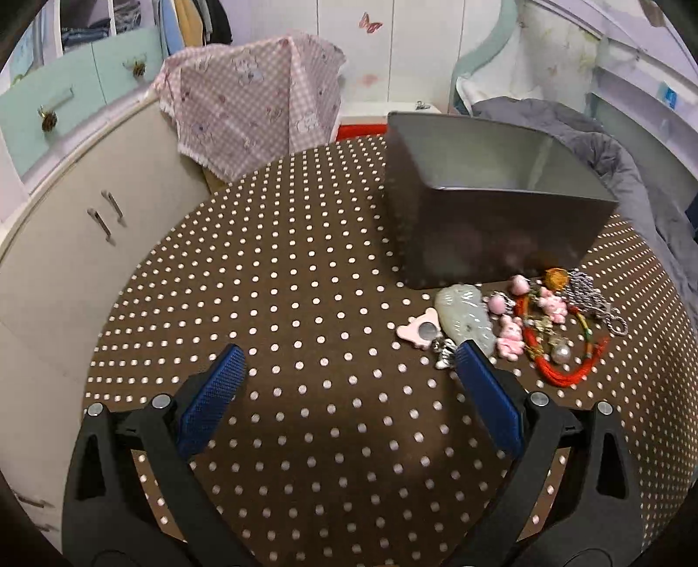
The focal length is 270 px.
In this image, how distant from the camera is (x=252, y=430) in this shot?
101mm

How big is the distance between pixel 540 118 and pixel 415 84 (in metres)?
0.74

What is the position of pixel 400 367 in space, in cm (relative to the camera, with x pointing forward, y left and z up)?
(12.3, -2.4, -4.7)

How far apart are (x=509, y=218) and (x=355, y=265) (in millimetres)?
91

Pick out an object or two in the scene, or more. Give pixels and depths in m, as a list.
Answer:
- metal box (493, 217): 0.110 m

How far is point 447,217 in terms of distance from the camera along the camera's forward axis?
0.11m

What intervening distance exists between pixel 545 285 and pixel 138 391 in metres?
0.26

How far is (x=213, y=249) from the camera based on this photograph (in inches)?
6.91

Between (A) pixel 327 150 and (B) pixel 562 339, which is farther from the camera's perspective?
(A) pixel 327 150

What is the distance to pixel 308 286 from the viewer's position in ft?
0.50

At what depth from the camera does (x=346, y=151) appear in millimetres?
257

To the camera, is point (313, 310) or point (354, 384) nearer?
point (354, 384)

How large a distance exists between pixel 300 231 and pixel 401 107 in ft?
4.68

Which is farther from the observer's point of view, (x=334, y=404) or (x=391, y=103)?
(x=391, y=103)

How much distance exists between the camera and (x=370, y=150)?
258 millimetres

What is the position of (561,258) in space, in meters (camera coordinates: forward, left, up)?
(0.137, -0.138, 0.007)

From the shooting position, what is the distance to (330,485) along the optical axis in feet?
0.28

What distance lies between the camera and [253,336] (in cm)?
13.2
